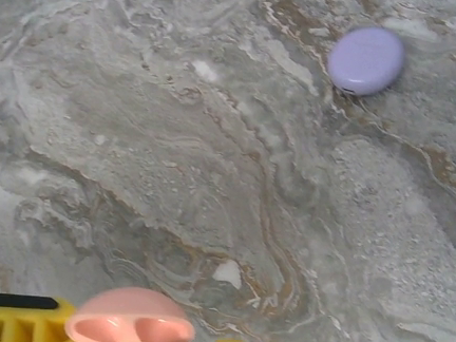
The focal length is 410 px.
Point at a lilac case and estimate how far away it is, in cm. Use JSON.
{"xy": [365, 59], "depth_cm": 28.2}
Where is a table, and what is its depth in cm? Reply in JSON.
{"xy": [155, 141], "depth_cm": 35.8}
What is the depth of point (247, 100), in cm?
33.3
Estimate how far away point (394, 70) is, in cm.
27.5
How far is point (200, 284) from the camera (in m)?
0.299
